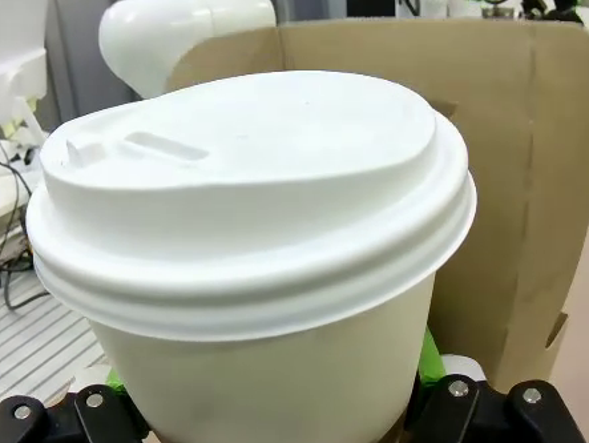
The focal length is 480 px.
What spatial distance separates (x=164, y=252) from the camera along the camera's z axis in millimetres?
67

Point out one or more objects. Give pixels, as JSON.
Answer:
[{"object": "carrier handle", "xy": [524, 135]}]

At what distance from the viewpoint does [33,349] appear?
55.4 centimetres

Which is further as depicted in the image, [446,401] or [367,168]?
[446,401]

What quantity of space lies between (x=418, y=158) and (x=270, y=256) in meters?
0.03

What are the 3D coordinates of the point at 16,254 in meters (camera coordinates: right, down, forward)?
(-0.485, 0.063, 0.753)

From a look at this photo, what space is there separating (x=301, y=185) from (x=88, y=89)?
3687mm

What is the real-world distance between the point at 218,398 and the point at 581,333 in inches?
13.17

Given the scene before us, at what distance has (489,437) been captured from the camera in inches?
3.70

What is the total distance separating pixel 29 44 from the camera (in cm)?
99.2

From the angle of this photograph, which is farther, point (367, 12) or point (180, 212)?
point (367, 12)

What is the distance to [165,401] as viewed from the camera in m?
0.09

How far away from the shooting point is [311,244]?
67 millimetres

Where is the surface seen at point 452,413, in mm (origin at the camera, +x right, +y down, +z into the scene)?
(34, 41, 94)

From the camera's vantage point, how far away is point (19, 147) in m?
0.99

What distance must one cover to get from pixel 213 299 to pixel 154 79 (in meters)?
0.56

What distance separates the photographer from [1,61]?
0.85 m

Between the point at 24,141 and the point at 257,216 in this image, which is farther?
the point at 24,141
